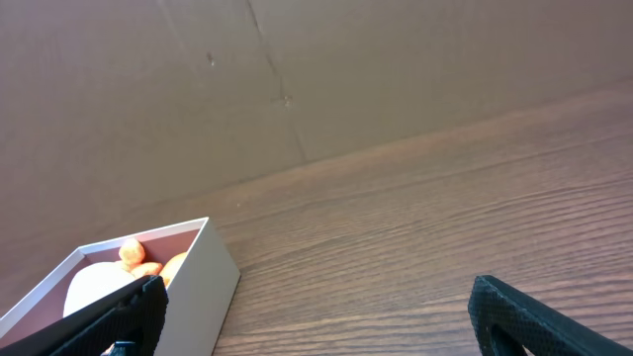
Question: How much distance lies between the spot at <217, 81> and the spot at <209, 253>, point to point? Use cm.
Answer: Somewhere around 35.2 centimetres.

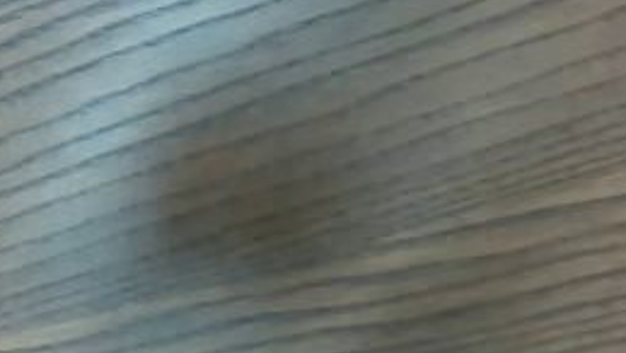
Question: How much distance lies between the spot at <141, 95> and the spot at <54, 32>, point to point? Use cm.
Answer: Somewhere around 3.5 centimetres.

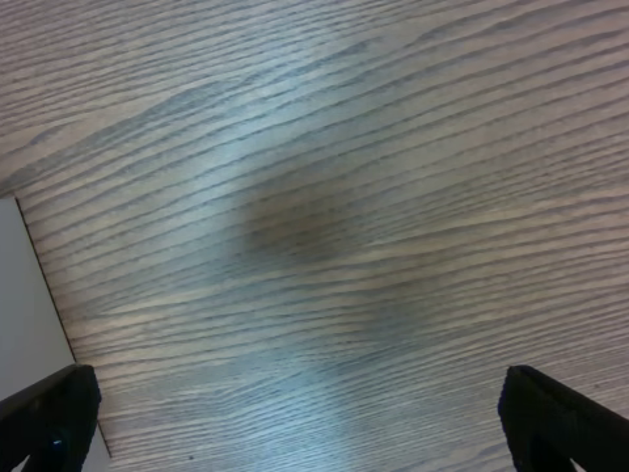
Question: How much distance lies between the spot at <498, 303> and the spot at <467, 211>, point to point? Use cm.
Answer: Somewhere around 6.6 centimetres.

